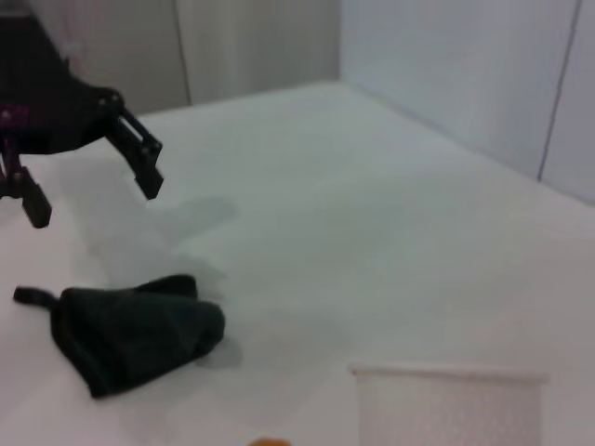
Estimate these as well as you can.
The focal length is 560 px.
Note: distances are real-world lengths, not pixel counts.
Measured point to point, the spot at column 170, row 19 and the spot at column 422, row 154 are 1477 millimeters apart.
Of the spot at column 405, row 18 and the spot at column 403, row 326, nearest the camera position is the spot at column 403, row 326.
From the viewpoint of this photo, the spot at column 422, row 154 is 606 millimeters away.
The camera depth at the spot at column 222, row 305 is 402 millimeters.
